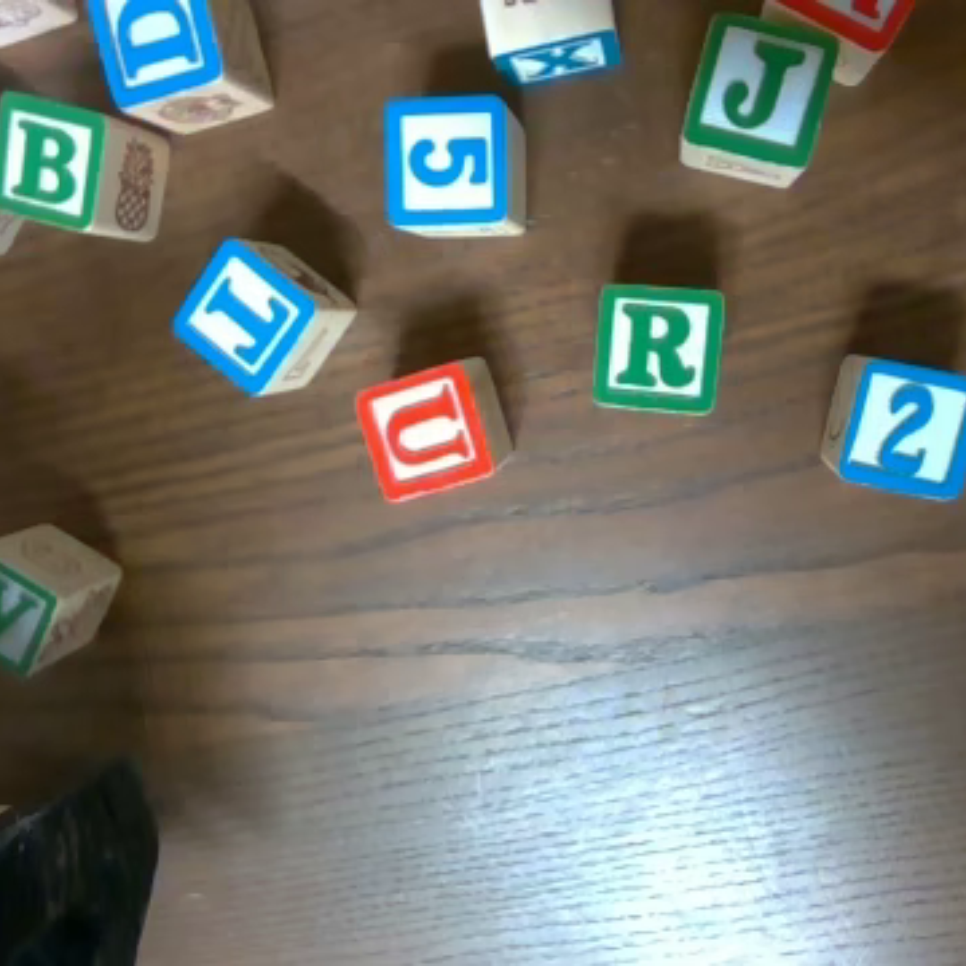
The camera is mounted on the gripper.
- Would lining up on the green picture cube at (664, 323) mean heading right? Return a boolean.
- True
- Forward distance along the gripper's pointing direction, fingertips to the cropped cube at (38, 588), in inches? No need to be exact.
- Approximately 5 in.
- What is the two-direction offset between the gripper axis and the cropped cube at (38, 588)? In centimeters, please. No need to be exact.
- Move the gripper 15 cm to the left and 6 cm down.
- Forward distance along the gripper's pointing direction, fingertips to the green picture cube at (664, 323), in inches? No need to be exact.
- About 5 in along the axis.
